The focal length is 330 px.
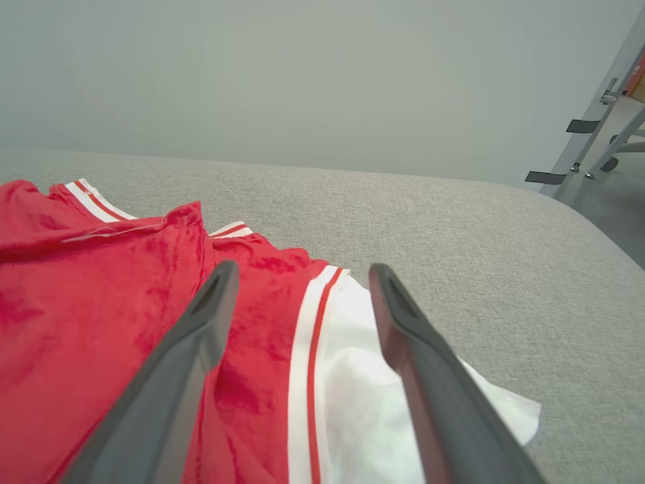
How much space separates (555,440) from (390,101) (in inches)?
17.92

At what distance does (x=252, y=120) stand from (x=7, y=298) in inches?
17.13

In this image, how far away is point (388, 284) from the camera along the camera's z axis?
0.317 ft

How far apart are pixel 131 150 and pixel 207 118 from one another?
0.165 metres

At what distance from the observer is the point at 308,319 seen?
7.10 inches

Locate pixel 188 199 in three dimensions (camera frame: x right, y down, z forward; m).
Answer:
(-0.121, -0.038, 0.289)

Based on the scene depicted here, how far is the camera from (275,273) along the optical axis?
20.6cm

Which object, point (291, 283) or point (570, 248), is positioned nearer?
point (291, 283)

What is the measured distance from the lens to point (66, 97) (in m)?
0.502

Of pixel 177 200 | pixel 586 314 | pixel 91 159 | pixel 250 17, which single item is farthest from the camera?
pixel 250 17

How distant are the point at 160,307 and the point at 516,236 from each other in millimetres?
292

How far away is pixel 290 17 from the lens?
1.426ft

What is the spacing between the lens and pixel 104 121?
0.527 m

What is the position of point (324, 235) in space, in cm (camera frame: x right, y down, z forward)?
(0.1, -0.5, 26.7)

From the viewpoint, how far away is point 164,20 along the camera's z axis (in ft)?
1.425

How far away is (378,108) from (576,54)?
0.268 m

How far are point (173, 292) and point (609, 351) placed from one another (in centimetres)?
26.6

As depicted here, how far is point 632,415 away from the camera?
18.5 centimetres

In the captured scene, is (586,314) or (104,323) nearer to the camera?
(104,323)

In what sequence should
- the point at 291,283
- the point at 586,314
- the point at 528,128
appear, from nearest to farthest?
the point at 291,283 < the point at 586,314 < the point at 528,128

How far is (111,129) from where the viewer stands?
0.536 metres

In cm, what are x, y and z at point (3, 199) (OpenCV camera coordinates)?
(-24.2, -3.2, 22.4)
